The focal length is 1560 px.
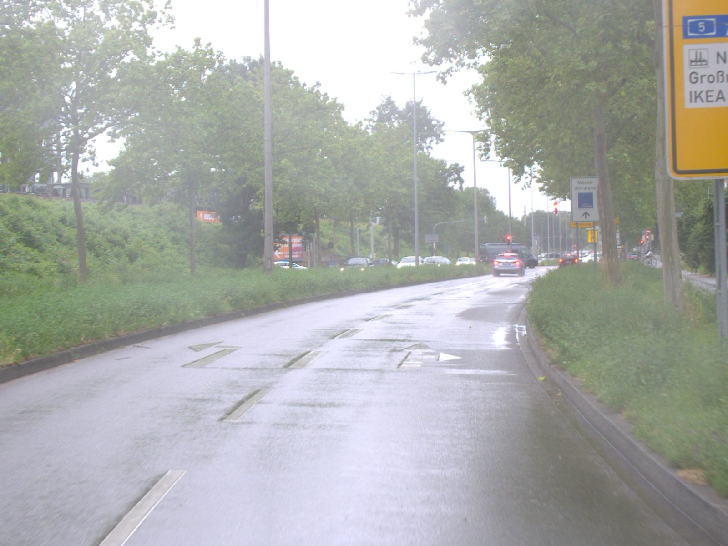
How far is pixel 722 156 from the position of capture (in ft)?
53.7

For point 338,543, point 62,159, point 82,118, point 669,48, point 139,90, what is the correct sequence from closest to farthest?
point 338,543 < point 669,48 < point 139,90 < point 82,118 < point 62,159

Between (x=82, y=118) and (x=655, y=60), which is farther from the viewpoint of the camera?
(x=82, y=118)

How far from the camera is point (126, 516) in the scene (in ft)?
28.3

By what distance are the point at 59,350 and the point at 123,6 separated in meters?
35.9

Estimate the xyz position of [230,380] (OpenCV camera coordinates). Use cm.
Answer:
(-147, 118, 1715)

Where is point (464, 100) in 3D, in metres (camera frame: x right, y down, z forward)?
(1.07, -1.84, 16.70)

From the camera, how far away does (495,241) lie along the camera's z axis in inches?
663

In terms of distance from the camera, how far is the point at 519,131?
16.8 meters

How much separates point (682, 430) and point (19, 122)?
43.7 m

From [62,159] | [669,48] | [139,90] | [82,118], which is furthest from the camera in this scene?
[62,159]

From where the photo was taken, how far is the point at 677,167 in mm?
16500

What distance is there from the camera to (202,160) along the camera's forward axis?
2624 inches

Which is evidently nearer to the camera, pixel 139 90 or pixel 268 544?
pixel 268 544

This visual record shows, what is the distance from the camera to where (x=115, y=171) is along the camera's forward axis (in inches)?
2739

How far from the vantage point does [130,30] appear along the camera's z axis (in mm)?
52685

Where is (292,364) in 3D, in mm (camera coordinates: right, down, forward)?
(-865, 1100, 18964)

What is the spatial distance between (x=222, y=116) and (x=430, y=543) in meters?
59.1

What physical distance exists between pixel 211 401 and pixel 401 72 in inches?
173

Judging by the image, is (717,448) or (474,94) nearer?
(717,448)

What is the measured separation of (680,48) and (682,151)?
1.07 metres

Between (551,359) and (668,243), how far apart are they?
4115 millimetres

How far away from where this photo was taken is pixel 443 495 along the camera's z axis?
9.61m
